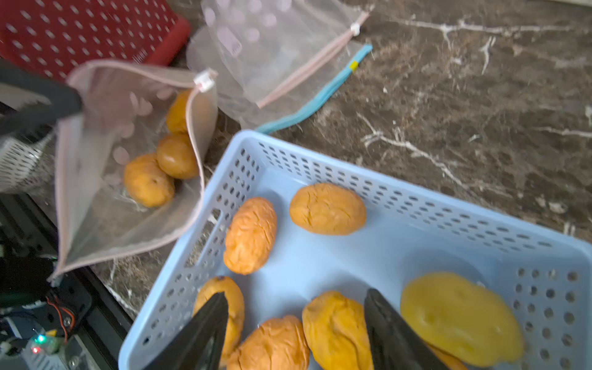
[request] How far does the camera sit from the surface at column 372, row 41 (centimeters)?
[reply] Along the camera's viewing axis, the surface at column 372, row 41 is 36 centimeters out.
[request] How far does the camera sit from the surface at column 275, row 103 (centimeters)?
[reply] Along the camera's viewing axis, the surface at column 275, row 103 is 35 centimeters out.
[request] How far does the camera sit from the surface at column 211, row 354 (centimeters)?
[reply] Along the camera's viewing axis, the surface at column 211, row 354 is 8 centimeters out.
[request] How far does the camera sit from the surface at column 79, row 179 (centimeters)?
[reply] Along the camera's viewing axis, the surface at column 79, row 179 is 18 centimeters out.
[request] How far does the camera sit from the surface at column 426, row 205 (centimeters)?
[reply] Along the camera's viewing axis, the surface at column 426, row 205 is 20 centimeters out.
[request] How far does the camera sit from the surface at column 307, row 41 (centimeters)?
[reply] Along the camera's viewing axis, the surface at column 307, row 41 is 35 centimeters out.
